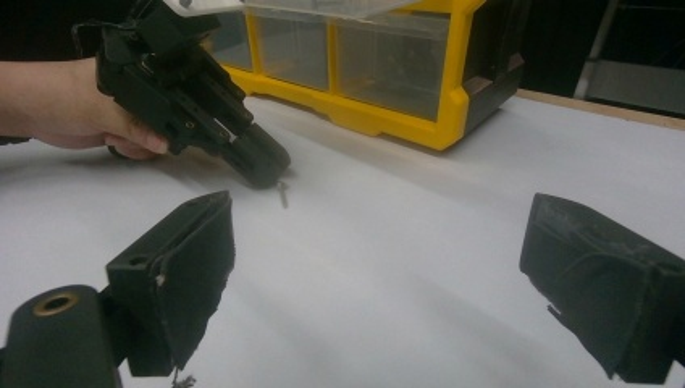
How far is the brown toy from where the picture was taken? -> Not in this picture.
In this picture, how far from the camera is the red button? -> Not in this picture.
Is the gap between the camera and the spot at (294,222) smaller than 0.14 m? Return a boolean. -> False
